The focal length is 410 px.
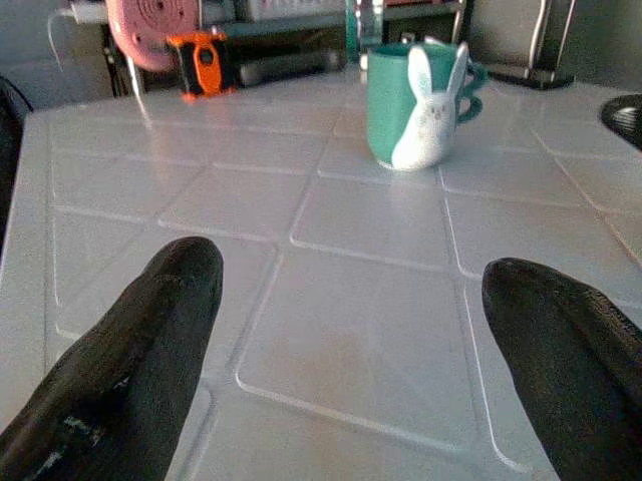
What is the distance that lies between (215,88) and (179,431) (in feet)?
1.896

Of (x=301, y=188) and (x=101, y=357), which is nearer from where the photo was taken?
(x=101, y=357)

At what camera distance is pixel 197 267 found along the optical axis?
0.086m

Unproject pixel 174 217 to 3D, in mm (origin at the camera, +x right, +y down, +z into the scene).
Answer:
(-108, -17, 294)

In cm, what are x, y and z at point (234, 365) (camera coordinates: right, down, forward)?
(-4.0, 5.6, 18.3)

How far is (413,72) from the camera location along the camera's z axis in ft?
0.946

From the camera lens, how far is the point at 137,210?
305mm

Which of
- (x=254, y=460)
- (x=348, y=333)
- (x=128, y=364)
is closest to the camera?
(x=128, y=364)

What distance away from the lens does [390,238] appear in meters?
0.261

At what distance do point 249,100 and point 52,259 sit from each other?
0.365 meters

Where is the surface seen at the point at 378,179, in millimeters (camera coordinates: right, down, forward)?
(46, -50, 331)

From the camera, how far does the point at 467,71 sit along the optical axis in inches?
12.49

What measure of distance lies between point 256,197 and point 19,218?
18.1 centimetres

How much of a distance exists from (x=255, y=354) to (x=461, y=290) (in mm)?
114

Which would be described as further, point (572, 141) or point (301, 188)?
point (572, 141)

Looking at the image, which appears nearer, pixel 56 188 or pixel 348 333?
pixel 348 333

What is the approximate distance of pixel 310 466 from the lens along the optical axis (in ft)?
0.472

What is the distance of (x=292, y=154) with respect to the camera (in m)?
0.383

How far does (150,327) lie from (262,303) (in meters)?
0.151

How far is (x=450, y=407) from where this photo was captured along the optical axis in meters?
0.161

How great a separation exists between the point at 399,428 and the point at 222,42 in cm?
56.4

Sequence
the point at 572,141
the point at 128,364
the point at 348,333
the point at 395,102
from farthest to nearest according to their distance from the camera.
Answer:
the point at 572,141, the point at 395,102, the point at 348,333, the point at 128,364

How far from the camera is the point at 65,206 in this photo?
0.318 m
